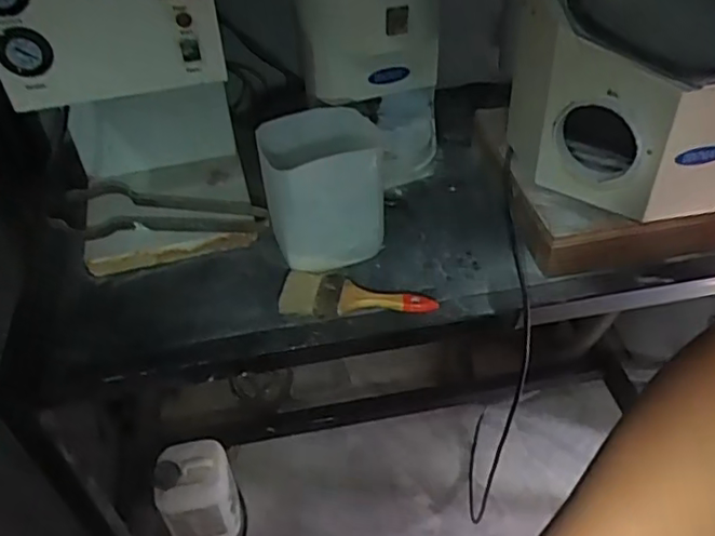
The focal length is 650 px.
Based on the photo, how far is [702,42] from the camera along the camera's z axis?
2.913 feet

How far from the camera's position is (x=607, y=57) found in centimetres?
71.7

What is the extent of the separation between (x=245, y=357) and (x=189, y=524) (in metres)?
0.647

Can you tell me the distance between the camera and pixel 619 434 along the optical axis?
37.2 centimetres

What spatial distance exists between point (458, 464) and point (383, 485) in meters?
0.185

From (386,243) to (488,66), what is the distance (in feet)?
1.741

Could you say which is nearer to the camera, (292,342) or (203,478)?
(292,342)

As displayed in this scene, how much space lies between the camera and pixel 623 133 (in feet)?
2.502

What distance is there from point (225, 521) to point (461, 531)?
0.478 metres

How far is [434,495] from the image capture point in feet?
4.585

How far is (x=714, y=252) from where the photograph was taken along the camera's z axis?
0.883 metres

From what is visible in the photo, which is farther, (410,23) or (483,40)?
(483,40)

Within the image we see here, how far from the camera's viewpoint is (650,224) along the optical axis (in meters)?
0.815

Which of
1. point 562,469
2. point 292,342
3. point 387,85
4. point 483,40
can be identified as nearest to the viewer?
point 292,342

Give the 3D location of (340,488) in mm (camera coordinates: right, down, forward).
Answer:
(-36, 477, 1401)

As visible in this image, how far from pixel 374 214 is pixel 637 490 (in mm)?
534

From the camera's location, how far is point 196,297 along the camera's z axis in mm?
857

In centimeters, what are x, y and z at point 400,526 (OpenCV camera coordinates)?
(8.9, 53.7, 134.7)

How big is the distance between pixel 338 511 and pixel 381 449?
0.168 metres

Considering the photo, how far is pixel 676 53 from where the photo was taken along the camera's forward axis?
895mm

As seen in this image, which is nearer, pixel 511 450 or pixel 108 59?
pixel 108 59

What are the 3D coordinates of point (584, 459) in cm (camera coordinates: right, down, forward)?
(50.4, 42.5, 143.6)

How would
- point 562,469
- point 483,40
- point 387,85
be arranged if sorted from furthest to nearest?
1. point 562,469
2. point 483,40
3. point 387,85
